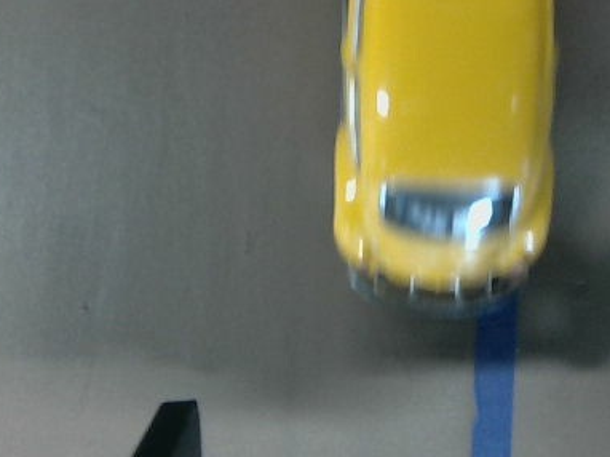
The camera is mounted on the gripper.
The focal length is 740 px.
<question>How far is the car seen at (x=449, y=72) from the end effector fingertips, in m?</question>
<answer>Approximately 0.075 m.</answer>
